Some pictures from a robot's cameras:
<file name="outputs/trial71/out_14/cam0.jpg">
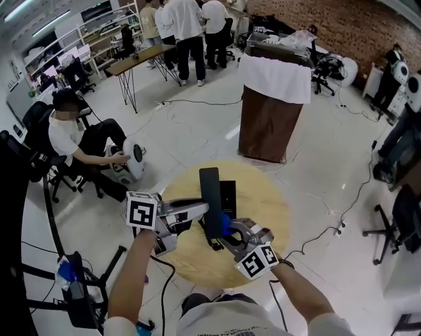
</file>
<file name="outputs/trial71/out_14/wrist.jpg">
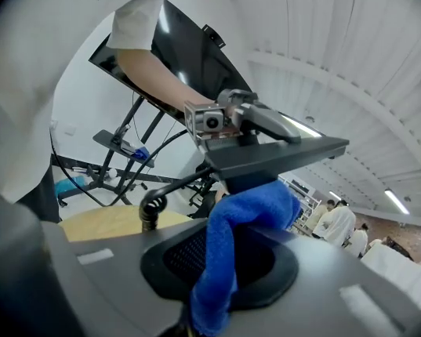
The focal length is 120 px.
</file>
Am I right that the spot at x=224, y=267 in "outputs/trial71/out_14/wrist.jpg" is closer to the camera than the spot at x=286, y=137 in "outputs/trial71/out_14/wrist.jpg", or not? Yep
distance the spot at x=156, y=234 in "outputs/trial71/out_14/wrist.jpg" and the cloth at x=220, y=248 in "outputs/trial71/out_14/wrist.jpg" About 0.048 m
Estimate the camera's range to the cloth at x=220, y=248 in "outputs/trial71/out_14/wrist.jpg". About 0.081 m
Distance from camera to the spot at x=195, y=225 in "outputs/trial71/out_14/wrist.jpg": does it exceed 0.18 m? Nope
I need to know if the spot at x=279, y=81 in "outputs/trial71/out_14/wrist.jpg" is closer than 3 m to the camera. Yep
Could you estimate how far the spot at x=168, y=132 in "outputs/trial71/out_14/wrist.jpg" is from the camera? About 1.704 m
